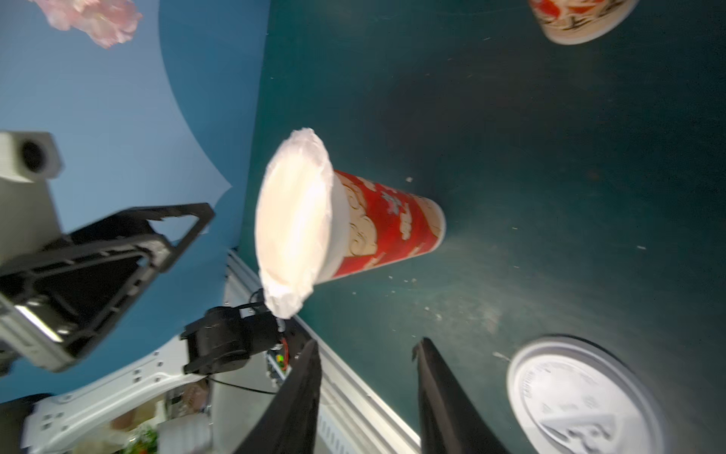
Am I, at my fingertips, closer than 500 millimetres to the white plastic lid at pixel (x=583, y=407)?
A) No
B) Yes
B) Yes
